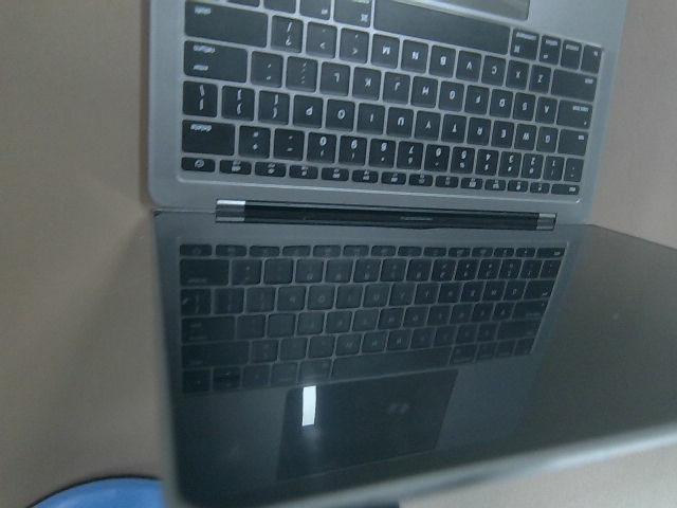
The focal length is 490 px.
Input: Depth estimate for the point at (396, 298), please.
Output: ~17.1 cm
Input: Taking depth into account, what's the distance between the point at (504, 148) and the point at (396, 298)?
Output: ~19.4 cm
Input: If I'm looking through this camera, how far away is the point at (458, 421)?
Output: ~10.7 cm
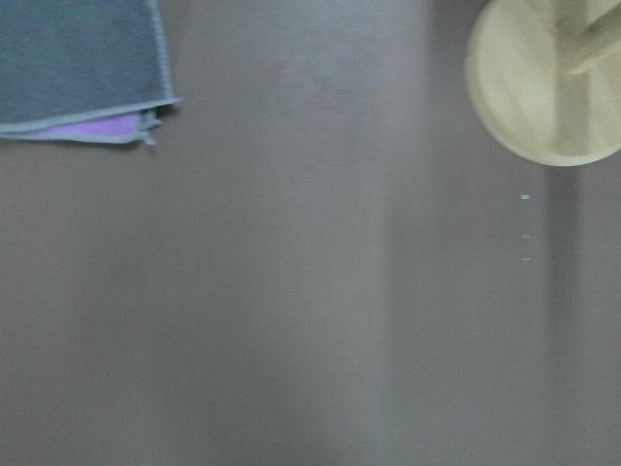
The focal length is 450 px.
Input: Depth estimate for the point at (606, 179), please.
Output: ~33.7 cm
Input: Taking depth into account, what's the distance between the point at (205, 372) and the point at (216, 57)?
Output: ~22.3 cm
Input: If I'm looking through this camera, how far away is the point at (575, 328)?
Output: ~33.3 cm
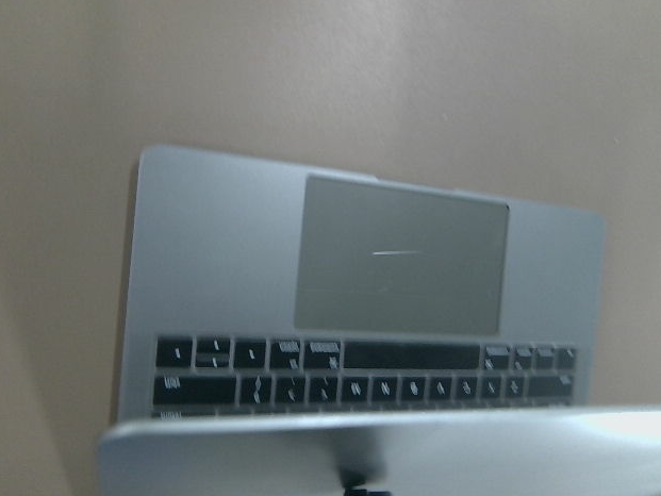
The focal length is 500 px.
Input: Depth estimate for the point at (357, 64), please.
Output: ~28.8 cm
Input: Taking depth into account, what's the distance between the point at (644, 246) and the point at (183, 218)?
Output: ~33.5 cm
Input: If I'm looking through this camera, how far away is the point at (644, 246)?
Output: ~37.3 cm
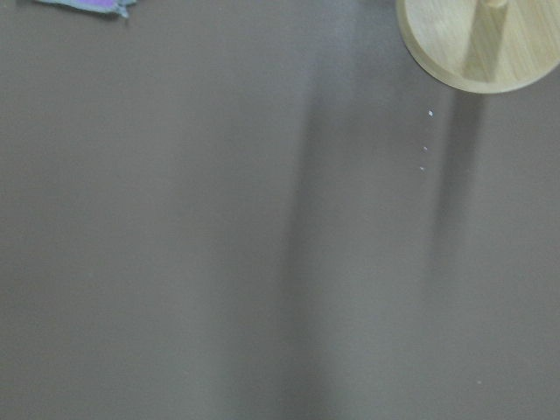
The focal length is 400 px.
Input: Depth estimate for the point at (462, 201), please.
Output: ~33.1 cm
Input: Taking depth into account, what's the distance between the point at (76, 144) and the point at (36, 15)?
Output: ~11.3 cm
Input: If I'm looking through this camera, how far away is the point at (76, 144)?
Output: ~34.1 cm
